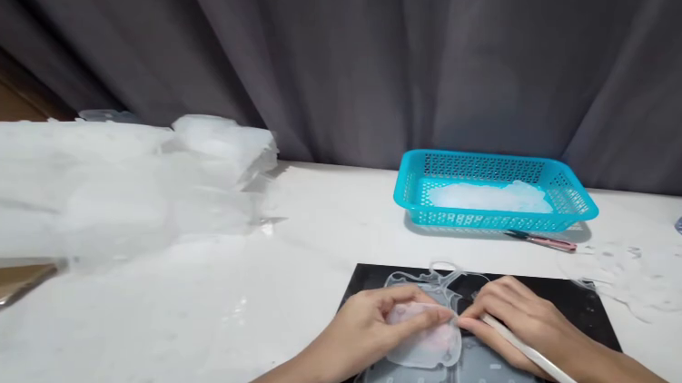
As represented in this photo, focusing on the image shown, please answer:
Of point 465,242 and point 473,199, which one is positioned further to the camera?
point 473,199

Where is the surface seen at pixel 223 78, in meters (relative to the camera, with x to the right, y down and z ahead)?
(-0.138, -0.191, 0.510)

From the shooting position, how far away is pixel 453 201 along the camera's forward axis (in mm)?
439

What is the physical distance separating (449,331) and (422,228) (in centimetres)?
20.4

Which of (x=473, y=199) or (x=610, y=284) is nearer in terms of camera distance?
(x=610, y=284)

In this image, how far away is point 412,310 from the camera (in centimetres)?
24.2

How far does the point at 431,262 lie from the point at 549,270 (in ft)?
0.506

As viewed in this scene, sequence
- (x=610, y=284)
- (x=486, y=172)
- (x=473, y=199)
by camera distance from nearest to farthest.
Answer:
(x=610, y=284) < (x=473, y=199) < (x=486, y=172)

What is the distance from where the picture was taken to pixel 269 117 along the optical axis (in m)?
0.539

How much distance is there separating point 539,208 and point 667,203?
10.95 inches

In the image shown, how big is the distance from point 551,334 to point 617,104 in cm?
42.8

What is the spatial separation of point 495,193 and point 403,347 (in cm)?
34.8

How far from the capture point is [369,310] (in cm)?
23.0

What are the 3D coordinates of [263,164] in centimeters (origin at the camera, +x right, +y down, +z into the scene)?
(-11.1, -5.1, 55.2)

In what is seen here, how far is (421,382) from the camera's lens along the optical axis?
0.682 feet

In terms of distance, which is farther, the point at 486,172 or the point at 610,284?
the point at 486,172

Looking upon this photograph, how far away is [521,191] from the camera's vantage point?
1.475 ft

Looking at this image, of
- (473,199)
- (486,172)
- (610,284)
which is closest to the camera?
(610,284)

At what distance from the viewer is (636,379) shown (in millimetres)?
134

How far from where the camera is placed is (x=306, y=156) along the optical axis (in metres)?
0.606

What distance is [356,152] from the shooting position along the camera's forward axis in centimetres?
57.0

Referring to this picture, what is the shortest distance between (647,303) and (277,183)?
0.565 meters

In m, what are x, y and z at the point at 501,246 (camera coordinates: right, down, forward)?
(0.210, 0.093, 0.346)
